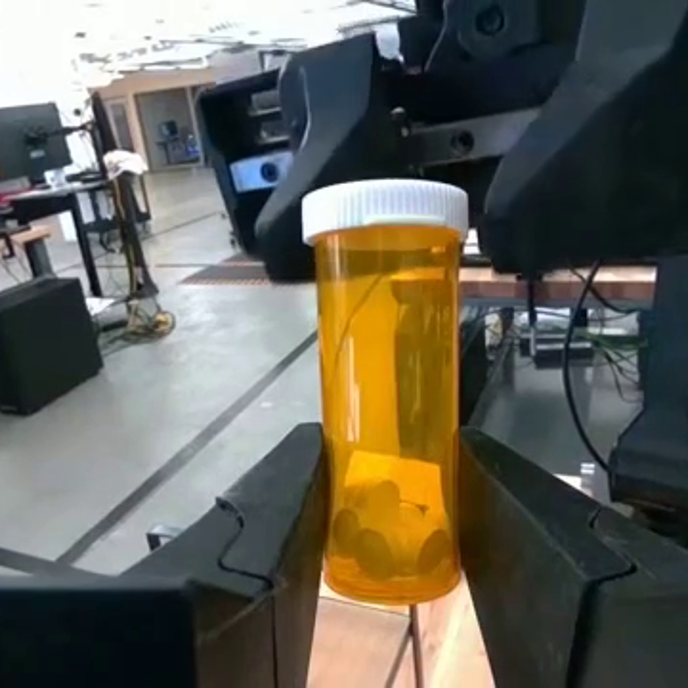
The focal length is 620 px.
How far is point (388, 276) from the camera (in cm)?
9.3
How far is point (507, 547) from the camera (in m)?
0.079
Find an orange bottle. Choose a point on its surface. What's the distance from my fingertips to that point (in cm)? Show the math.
Where the fingertips would meet: pixel (399, 457), depth ≈ 11.0 cm
Orange bottle: pixel (390, 383), depth ≈ 9.3 cm
Ahead = object depth - fingertip depth = 9.3 - 11.0 = -1.7 cm
Right of the fingertips ≈ -0.3 cm
Down from the fingertips ≈ -1.4 cm
Straight-line distance = √(ahead² + right² + down²) = √((-1.7)² + (-0.3)² + (-1.4)²) = 2.2 cm
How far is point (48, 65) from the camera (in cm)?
508.3
